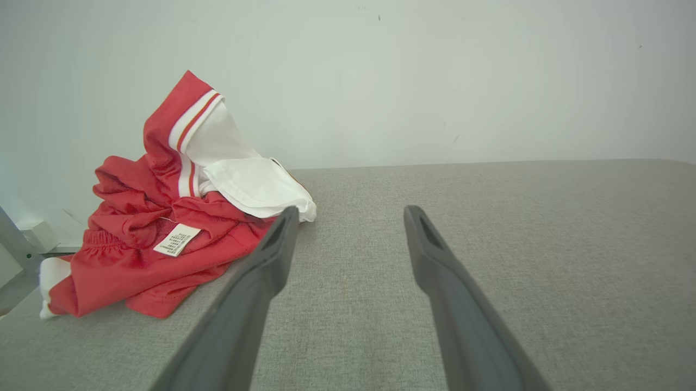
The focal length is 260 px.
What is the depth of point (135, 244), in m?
0.226
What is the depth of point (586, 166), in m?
0.437
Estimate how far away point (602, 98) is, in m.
0.566
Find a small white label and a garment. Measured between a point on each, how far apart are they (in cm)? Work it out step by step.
Small white label: at (182, 234), depth ≈ 23.8 cm
Garment: at (155, 190), depth ≈ 25.8 cm
Gap across the image ≈ 5.8 cm
Depth gap = 25.8 - 23.8 = 2.0 cm
Straight-line distance = sqrt(gap across the image^2 + depth gap^2) = sqrt(5.8^2 + 2.0^2) = 6.1 cm
